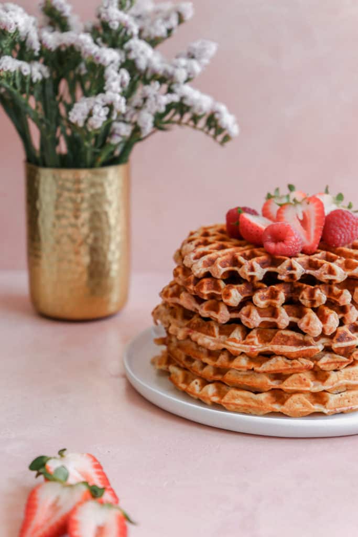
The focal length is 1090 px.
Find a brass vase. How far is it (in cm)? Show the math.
Position in the image: (78, 240)
Opposite edges: (77, 169), (78, 319)
Size in pixels = sqrt((78 - 77)^2 + (319 - 169)^2) = 150 px
Physical size: about 12.8 cm
Distance = focal length * physical size / size in pixels = 1090 * 12.8 / 150 = 93.0 cm
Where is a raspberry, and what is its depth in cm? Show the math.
Position in the image: (282, 239)
Opposite edges: (263, 232), (301, 247)
Size in pixels = sqrt((301 - 263)^2 + (247 - 232)^2) = 41 px
Physical size: about 2.7 cm
Distance = focal length * physical size / size in pixels = 1090 * 2.7 / 41 = 71.8 cm
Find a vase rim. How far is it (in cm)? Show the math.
Position in the image: (75, 169)
Opposite edges: (26, 166), (128, 165)
Size in pixels = sqrt((128 - 26)^2 + (166 - 165)^2) = 102 px
Physical size: about 8.6 cm
Distance = focal length * physical size / size in pixels = 1090 * 8.6 / 102 = 91.9 cm
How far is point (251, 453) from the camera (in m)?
0.708
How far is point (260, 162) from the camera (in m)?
1.076
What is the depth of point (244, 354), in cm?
73.0
